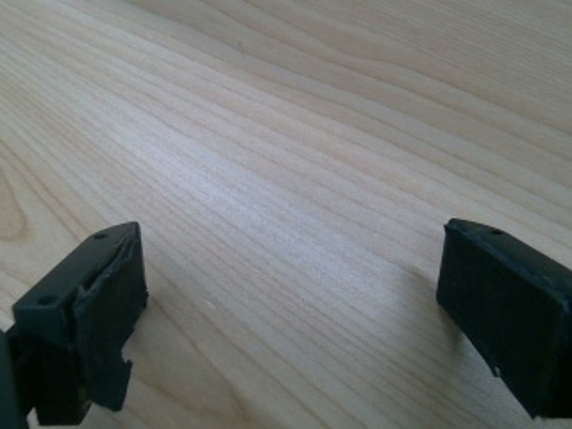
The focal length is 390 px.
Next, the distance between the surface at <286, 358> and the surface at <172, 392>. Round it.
1 inch
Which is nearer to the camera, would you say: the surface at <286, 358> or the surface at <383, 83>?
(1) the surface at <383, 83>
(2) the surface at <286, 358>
(2) the surface at <286, 358>
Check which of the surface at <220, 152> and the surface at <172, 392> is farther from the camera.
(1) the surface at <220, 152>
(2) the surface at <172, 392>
(1) the surface at <220, 152>
